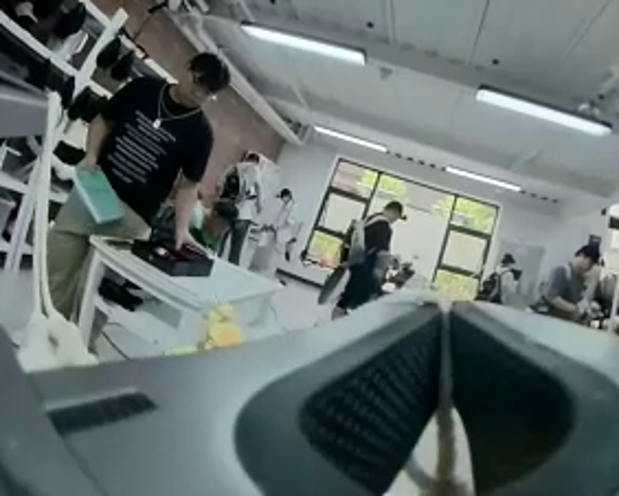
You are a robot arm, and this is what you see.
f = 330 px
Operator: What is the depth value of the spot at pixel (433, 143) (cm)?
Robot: 425 cm
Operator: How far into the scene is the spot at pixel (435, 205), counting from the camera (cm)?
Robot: 489 cm
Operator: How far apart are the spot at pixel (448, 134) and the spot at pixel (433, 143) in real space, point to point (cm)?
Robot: 26 cm
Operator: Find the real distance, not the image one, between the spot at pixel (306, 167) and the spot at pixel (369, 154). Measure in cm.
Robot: 109 cm
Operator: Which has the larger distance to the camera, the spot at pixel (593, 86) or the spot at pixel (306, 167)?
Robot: the spot at pixel (306, 167)
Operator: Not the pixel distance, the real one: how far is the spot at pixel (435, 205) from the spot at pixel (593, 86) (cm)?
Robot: 320 cm
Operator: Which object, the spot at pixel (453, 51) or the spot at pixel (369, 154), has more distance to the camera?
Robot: the spot at pixel (369, 154)
